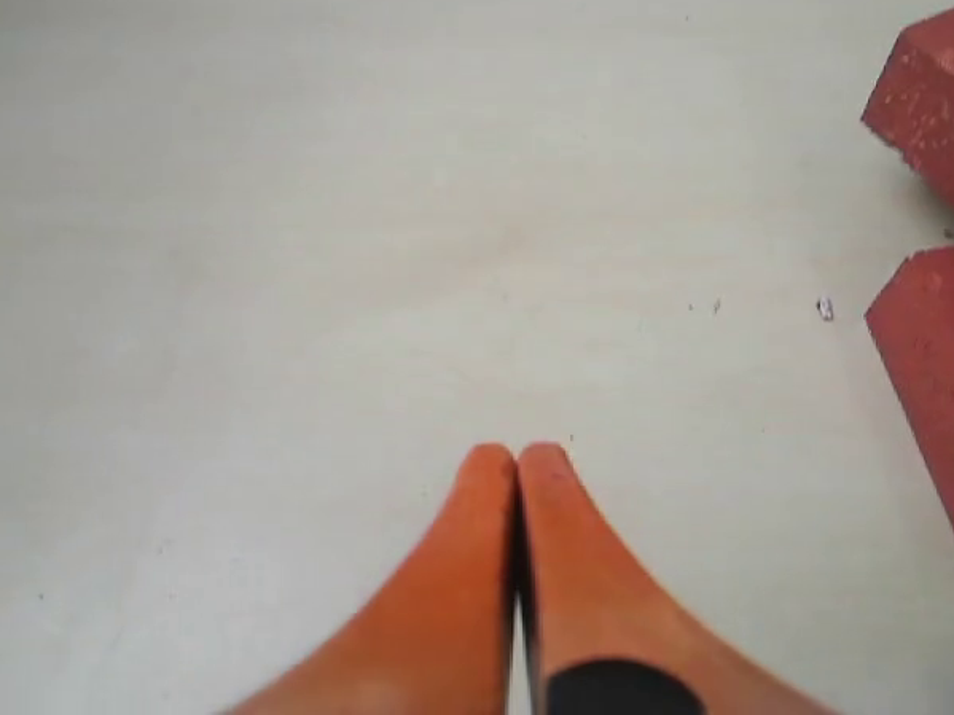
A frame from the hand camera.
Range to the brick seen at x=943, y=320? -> 281 mm
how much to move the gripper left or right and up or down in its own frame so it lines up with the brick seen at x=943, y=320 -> right by 153 mm / down by 35 mm
